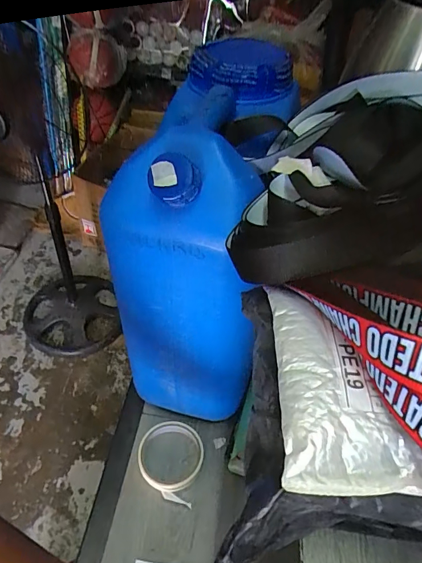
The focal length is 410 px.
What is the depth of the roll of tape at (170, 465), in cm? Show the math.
Edge pixels: (171, 421), (171, 502)
True span ≈ 11.3 cm
Apparent span = 502 - 421 = 81 px
Distance = focal length * true span / apparent span = 410 * 11.3 / 81 = 57.2 cm
